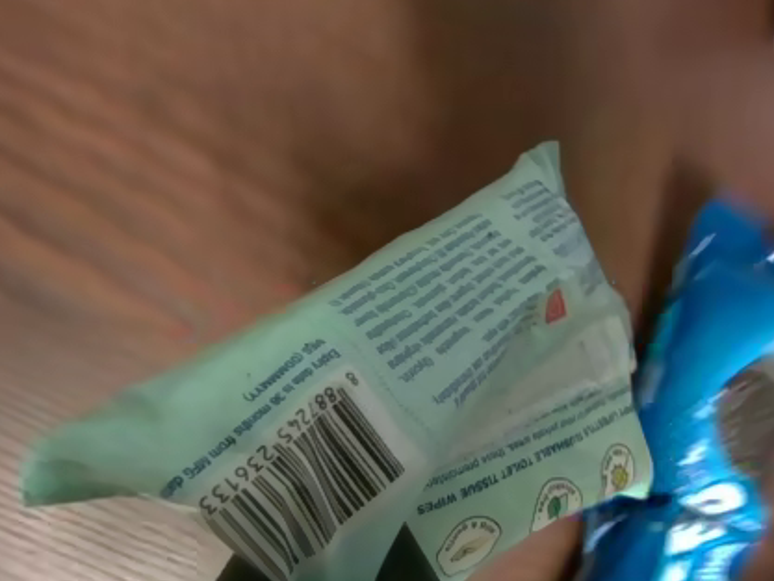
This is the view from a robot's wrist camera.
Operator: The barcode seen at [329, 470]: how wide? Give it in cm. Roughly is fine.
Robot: 1cm
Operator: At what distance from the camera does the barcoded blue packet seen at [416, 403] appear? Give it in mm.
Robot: 76mm
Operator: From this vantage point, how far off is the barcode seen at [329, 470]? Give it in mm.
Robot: 70mm
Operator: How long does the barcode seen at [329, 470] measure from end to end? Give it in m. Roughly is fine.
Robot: 0.02m
